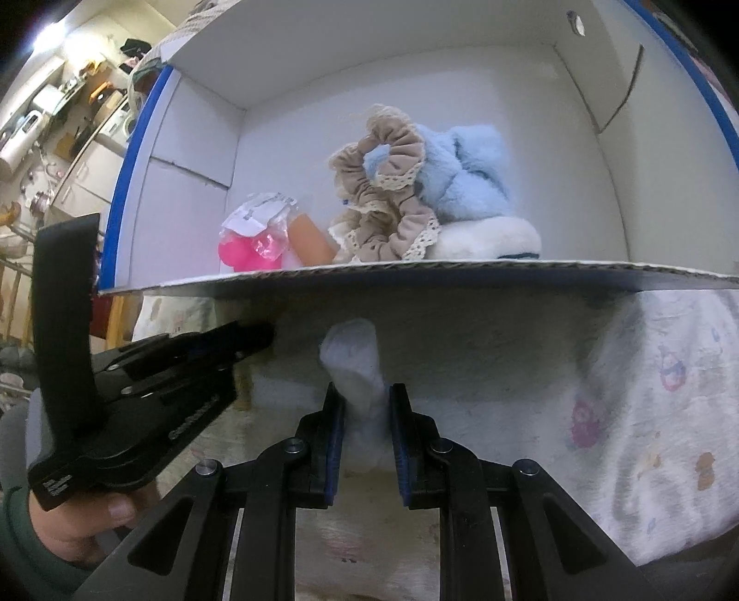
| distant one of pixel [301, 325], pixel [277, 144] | pixel [277, 144] |
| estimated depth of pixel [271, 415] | 17.6 centimetres |
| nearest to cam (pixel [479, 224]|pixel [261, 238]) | pixel [479, 224] |
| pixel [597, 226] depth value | 12.2 centimetres |
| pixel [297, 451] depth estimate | 7.6 centimetres |
